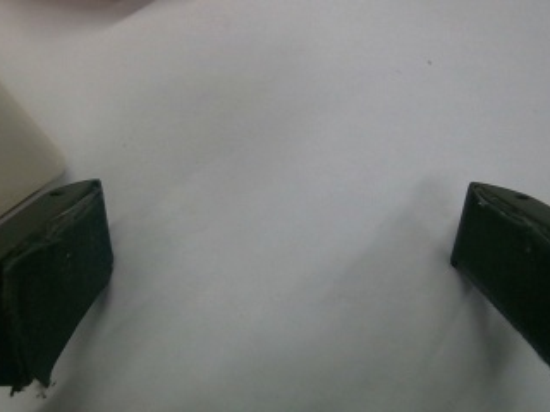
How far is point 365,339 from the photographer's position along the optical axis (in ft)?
0.31

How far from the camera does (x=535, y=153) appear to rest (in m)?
0.12

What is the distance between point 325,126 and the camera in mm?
119

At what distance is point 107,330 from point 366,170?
0.271 feet

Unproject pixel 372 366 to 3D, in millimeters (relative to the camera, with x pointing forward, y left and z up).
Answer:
(91, -23, -39)

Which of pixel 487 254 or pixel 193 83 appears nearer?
pixel 487 254

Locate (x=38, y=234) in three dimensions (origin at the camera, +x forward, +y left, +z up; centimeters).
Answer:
(6.3, 4.1, -0.5)

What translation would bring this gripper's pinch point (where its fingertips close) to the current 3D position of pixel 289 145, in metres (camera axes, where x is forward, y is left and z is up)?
(0.004, 0.000, 0.021)

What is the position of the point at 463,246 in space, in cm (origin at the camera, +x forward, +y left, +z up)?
(9.1, -4.5, -1.0)

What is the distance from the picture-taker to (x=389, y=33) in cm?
13.9

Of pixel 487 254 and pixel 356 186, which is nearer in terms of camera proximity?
pixel 487 254

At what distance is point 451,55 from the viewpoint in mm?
136

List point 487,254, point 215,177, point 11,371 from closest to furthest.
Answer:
1. point 11,371
2. point 487,254
3. point 215,177

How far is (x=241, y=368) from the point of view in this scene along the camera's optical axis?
86 millimetres

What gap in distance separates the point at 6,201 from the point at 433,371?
11.8cm

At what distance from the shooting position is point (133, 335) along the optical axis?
8.9cm

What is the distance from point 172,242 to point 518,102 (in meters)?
0.12

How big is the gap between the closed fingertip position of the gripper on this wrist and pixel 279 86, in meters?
0.04

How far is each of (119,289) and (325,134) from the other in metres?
0.07

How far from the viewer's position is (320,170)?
113 millimetres

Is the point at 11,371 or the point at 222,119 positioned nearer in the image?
the point at 11,371

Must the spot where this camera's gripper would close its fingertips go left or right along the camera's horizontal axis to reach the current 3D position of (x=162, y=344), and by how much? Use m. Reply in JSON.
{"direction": "left", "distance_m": 0.032}

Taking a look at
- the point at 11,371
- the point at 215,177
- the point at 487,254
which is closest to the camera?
the point at 11,371

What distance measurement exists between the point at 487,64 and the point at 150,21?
0.401 ft

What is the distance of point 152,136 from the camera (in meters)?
0.11

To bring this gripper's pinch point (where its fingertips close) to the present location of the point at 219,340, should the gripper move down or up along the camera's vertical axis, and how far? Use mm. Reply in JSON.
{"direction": "down", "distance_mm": 31}

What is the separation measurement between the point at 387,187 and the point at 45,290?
90mm
